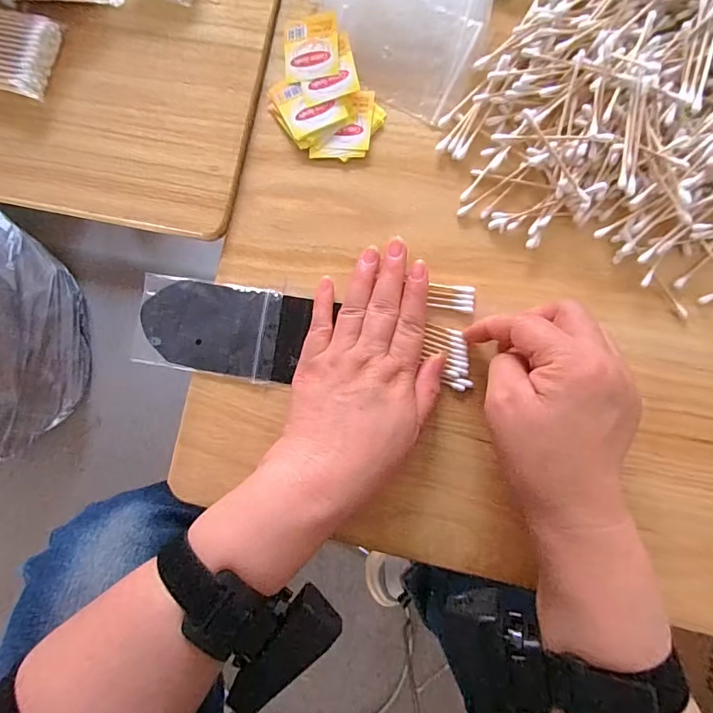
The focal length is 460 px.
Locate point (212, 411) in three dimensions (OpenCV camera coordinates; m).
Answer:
(-0.100, 0.037, 0.313)

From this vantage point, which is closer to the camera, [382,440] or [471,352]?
[382,440]

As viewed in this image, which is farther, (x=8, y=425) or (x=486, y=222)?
(x=8, y=425)

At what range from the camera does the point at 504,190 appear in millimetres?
316

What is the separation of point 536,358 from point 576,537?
91 mm

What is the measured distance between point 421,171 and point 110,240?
28.21 inches

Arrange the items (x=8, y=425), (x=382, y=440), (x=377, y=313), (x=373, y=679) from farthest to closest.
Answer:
1. (x=373, y=679)
2. (x=8, y=425)
3. (x=377, y=313)
4. (x=382, y=440)

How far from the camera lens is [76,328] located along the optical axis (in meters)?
0.799

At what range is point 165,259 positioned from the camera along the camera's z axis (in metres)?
0.847

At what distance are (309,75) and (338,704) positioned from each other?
0.971 m

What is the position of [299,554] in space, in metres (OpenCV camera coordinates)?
(-0.032, 0.105, 0.252)

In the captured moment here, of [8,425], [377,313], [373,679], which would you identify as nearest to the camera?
[377,313]

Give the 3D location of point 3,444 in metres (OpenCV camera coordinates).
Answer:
(-0.585, 0.145, 0.730)

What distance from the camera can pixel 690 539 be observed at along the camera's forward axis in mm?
315

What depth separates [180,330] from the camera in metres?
0.314

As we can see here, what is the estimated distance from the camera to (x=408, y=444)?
0.913ft

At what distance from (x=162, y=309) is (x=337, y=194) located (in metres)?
0.147

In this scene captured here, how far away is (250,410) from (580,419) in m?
0.197

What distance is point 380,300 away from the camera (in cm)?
30.0

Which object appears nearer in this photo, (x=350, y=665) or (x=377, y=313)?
(x=377, y=313)

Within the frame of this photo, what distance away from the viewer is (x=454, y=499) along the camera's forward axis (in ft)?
1.035

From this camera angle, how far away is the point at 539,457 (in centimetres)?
24.4

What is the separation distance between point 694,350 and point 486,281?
0.463 ft
